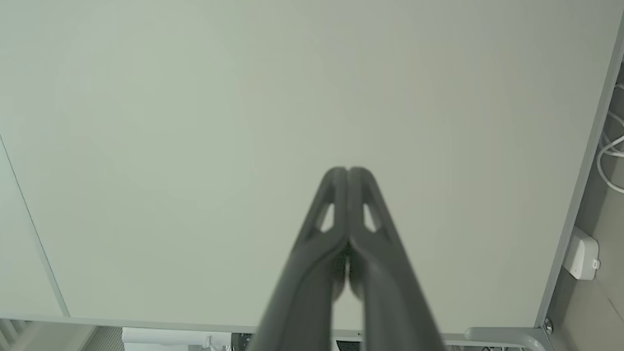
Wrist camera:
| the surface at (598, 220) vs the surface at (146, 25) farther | The surface at (598, 220) |
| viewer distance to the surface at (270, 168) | 83.3 cm |
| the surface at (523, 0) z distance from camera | 62.8 cm |
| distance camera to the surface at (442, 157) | 78.1 cm |
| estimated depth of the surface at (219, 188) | 86.8 cm |
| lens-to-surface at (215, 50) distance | 72.5 cm |
